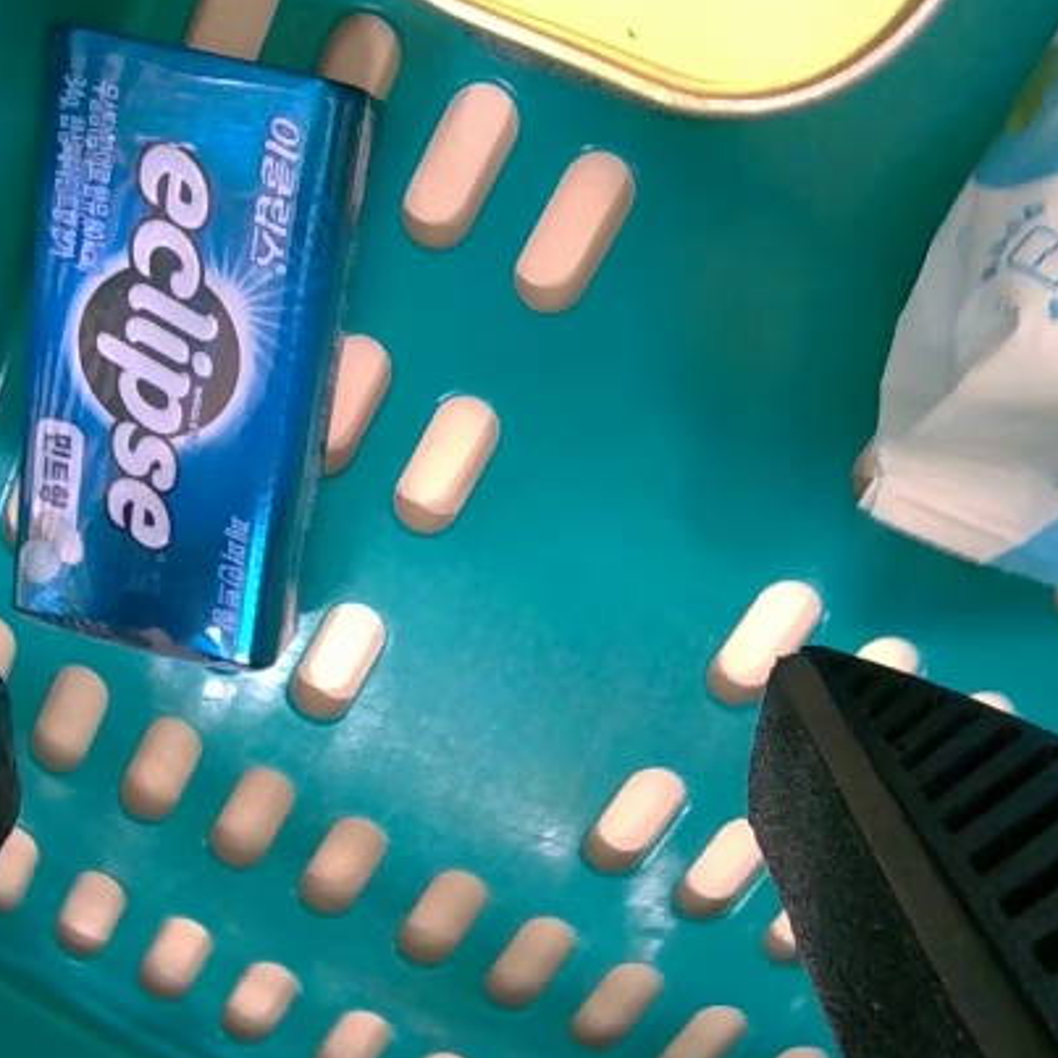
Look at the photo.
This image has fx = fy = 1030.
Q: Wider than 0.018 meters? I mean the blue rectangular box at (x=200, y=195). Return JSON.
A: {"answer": true}
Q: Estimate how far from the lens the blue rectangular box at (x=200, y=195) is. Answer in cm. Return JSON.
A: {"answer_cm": 12.6}
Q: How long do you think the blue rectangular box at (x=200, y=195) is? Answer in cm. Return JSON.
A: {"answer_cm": 7.7}
